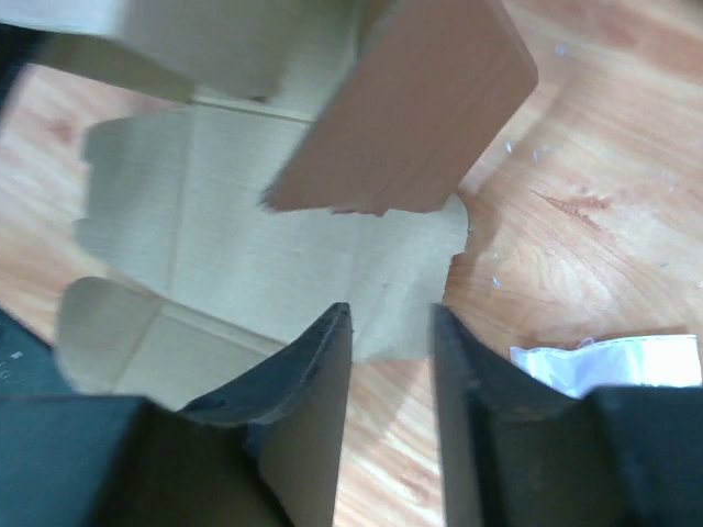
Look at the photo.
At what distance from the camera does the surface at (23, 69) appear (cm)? 16.6
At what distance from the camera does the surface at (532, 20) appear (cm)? 17.4
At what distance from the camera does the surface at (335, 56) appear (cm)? 20.0
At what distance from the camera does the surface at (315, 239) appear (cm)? 21.7
